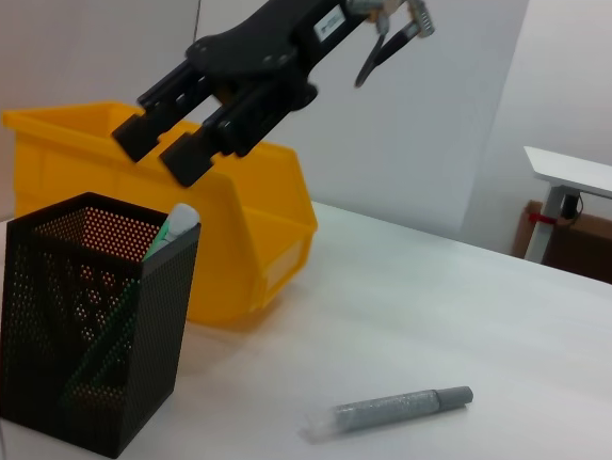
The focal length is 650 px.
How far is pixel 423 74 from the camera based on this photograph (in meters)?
0.807

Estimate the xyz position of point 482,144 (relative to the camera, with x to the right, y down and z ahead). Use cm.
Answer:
(21.9, -10.6, 81.8)

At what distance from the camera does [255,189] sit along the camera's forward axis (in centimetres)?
56.1

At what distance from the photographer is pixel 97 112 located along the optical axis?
1.845 feet

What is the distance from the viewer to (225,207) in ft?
1.418

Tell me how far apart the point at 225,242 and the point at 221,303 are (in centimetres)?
4.8

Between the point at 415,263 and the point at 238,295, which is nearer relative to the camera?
the point at 238,295

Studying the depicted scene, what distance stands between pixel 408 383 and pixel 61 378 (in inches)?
9.57

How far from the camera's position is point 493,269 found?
2.438 feet

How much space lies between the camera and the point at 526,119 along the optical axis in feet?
8.678

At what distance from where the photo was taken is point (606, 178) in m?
2.141

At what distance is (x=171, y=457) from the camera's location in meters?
0.337

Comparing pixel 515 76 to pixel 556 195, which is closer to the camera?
pixel 556 195

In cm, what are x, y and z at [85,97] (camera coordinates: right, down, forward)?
(-22.6, -13.6, 66.5)

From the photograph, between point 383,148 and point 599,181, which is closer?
point 383,148

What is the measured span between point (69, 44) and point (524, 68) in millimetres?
2303

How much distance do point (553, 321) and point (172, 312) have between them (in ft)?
1.378

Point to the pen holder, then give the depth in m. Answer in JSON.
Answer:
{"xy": [91, 384], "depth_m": 0.317}
